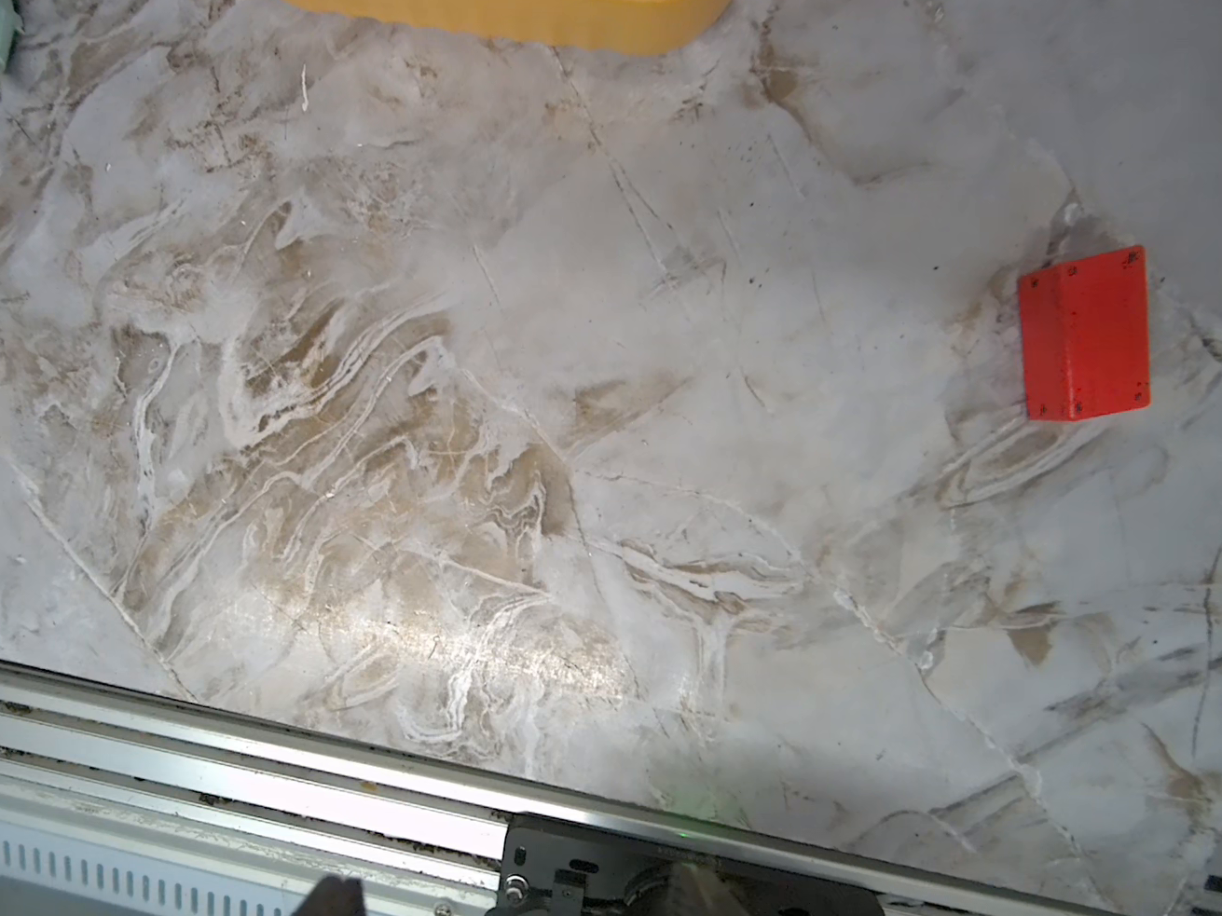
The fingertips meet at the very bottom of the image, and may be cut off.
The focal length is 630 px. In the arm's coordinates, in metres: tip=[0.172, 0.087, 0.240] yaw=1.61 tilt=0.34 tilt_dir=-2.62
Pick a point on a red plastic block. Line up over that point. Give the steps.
Red plastic block: pixel (1085, 334)
Going straight down, the gripper lands at: (598, 577)
Error right in the image ≈ 0.189 m
Error up in the image ≈ 0.104 m
Image right, in the arm's axes = (cos(yaw), sin(yaw)) = (cos(1.61), sin(1.61)) = (-0.039, 0.999)
Image up, in the arm's axes = (-sin(yaw), cos(yaw)) = (-0.999, -0.039)
Move = error right · image right + error up · image up = 0.189 · (-0.039, 0.999) + 0.104 · (-0.999, -0.039) = (-0.111, 0.185) m
Target = tip + move = (0.172, 0.087) + (-0.111, 0.185) = (0.061, 0.272) m
Distance to move = √((-0.111)² + 0.185²) = 0.216 m
Lined up before the move (within 0.02 m)? 0.216 ≥ 0.02, so no
